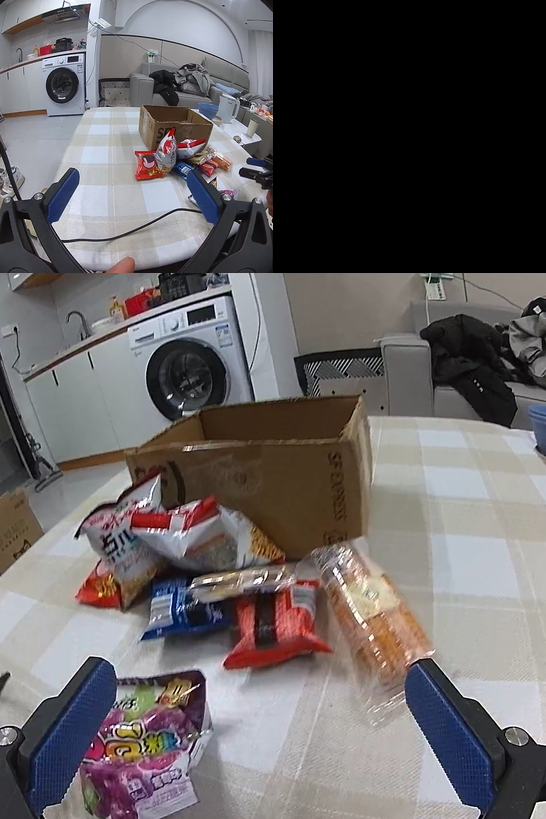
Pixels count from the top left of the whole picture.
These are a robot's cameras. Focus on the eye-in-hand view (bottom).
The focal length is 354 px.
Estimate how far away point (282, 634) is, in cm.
19.3
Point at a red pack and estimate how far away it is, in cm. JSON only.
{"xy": [273, 626], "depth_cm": 19.8}
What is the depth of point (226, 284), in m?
1.307
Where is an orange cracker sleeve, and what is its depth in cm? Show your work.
Pixel: (376, 620)
Edge pixels: (342, 632), (410, 608)
Span in pixels = sqrt((410 - 342)^2 + (632 - 608)^2) = 72 px
Real span ≈ 4.2 cm
Depth = focal length * real span / span in pixels = 354 * 4.2 / 72 = 20.6 cm
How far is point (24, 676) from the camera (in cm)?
24.1
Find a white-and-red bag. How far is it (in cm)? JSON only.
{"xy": [124, 546], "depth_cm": 24.8}
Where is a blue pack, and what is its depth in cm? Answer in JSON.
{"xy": [181, 611], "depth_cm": 23.1}
